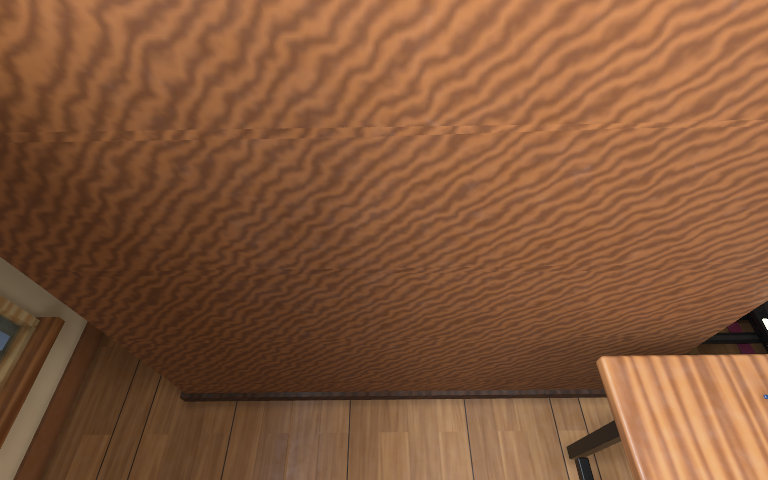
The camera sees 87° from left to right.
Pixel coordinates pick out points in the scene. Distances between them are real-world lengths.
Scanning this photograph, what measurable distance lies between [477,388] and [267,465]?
953mm

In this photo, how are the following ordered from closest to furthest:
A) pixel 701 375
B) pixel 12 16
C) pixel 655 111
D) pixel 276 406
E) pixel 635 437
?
pixel 12 16 → pixel 655 111 → pixel 635 437 → pixel 701 375 → pixel 276 406

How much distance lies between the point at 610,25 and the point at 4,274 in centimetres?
206.9

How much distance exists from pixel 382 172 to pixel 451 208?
17.4 centimetres

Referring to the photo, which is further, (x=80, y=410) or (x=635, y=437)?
(x=80, y=410)

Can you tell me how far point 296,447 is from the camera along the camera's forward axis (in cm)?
174.2

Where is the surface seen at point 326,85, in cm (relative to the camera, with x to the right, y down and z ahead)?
(-8.6, -23.1, 60.7)

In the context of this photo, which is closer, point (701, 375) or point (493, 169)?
point (493, 169)

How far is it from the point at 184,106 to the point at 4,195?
474 mm

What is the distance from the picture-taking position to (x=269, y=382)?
1.71m

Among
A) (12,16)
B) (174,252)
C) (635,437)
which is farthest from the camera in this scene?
(635,437)

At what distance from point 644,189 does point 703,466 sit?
2.563ft

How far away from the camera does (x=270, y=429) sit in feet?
5.86

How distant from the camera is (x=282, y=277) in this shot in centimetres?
104.1

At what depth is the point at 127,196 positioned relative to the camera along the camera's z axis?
797 mm

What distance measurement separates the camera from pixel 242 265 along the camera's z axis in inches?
39.20

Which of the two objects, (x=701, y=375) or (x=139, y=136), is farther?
(x=701, y=375)

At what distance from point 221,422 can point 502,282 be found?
1.45 meters

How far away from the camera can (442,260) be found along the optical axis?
38.72 inches

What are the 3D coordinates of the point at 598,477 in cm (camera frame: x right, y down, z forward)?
(87.9, 97.3, 166.1)

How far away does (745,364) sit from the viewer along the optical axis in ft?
3.90

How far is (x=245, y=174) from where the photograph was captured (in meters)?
0.75

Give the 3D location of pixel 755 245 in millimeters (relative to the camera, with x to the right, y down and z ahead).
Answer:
(863, 13, 942)
